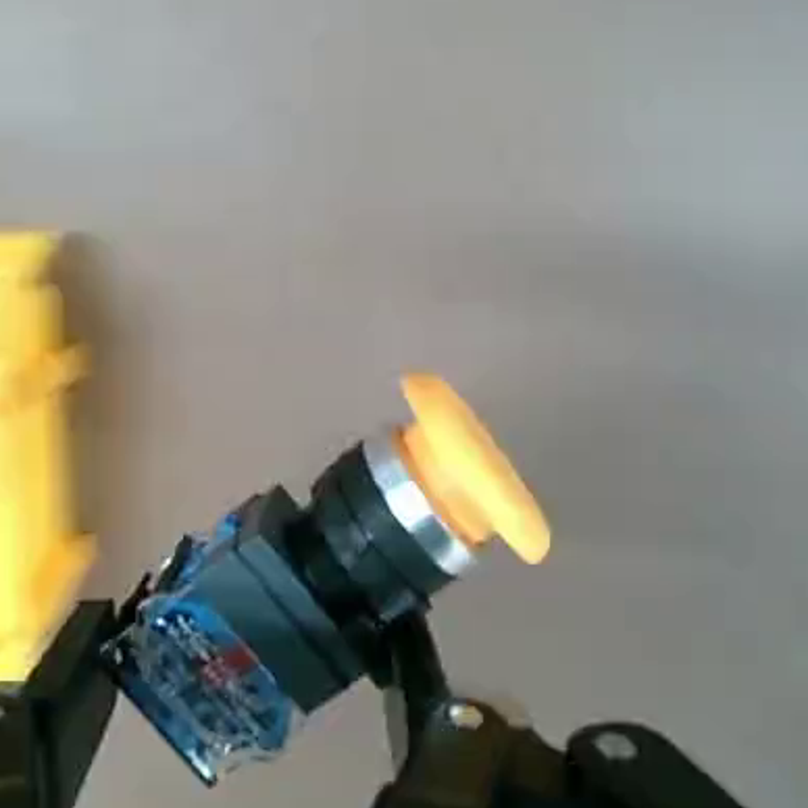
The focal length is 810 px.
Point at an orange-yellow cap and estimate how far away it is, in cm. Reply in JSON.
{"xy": [455, 459], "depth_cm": 12.7}
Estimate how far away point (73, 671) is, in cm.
12.1
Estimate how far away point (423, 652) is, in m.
0.125
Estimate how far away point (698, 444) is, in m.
0.338
